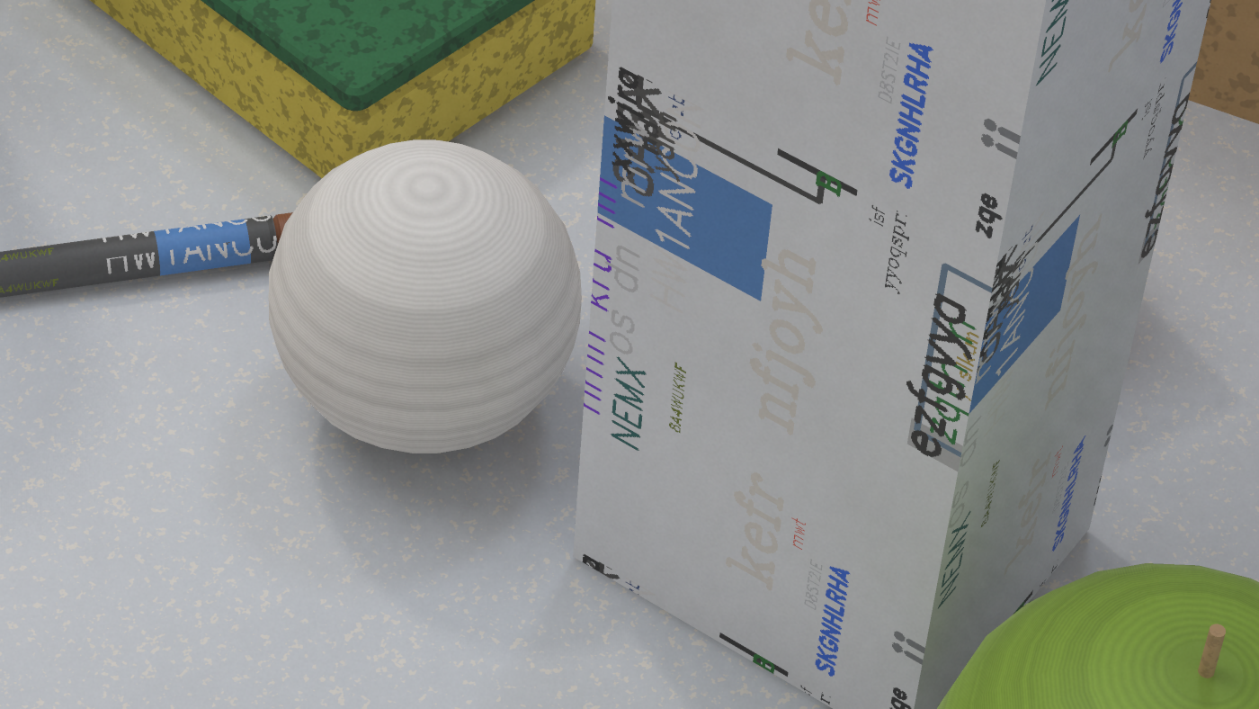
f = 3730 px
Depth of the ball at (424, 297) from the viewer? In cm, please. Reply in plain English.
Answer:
Somewhere near 64.7cm.
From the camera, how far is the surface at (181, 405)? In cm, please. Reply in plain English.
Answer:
I'd estimate 69.2cm.
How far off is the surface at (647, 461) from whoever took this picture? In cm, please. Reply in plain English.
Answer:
64.0cm, roughly.
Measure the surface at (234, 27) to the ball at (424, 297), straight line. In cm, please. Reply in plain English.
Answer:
Best guess: 10.5cm.
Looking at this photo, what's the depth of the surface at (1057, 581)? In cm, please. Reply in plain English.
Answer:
Depth: 67.5cm.
